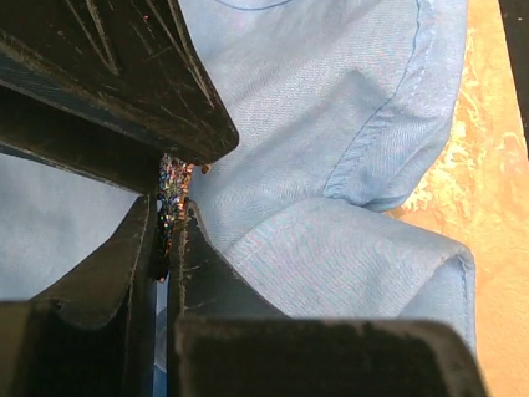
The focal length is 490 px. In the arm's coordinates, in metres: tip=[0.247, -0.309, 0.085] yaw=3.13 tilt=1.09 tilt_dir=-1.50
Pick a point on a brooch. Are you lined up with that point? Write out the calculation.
Brooch: at (166, 187)
Where the gripper would land if it went straight down: (195, 221)
Error right in the image ≈ 0.000 m
Error up in the image ≈ 0.006 m
Image right, in the arm's axes = (cos(yaw), sin(yaw)) = (cos(3.13), sin(3.13)) = (-1.000, 0.012)
Image up, in the arm's axes = (-sin(yaw), cos(yaw)) = (-0.012, -1.000)
Move = error right * image right + error up * image up = 0.000 * (-1.000, 0.012) + 0.006 * (-0.012, -1.000) = (0.000, -0.006) m
Goal = tip + move = (0.247, -0.309) + (0.000, -0.006) = (0.247, -0.315) m
Distance to move = sqrt(0.000^2 + (-0.006)^2) = 0.006 m
Lined up (within 0.02 m)? 0.006 < 0.02, so yes
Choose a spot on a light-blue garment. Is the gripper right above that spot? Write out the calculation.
Light-blue garment: at (336, 14)
Where the gripper would land if it went straight down: (195, 221)
Error right in the image ≈ 0.064 m
Error up in the image ≈ 0.090 m
Image right, in the arm's axes = (cos(yaw), sin(yaw)) = (cos(3.13), sin(3.13)) = (-1.000, 0.012)
Image up, in the arm's axes = (-sin(yaw), cos(yaw)) = (-0.012, -1.000)
Move = error right * image right + error up * image up = 0.064 * (-1.000, 0.012) + 0.090 * (-0.012, -1.000) = (-0.065, -0.089) m
Goal = tip + move = (0.247, -0.309) + (-0.065, -0.089) = (0.182, -0.398) m
Distance to move = sqrt((-0.065)^2 + (-0.089)^2) = 0.110 m
Lined up (within 0.02 m)? 0.110 >= 0.02, so no
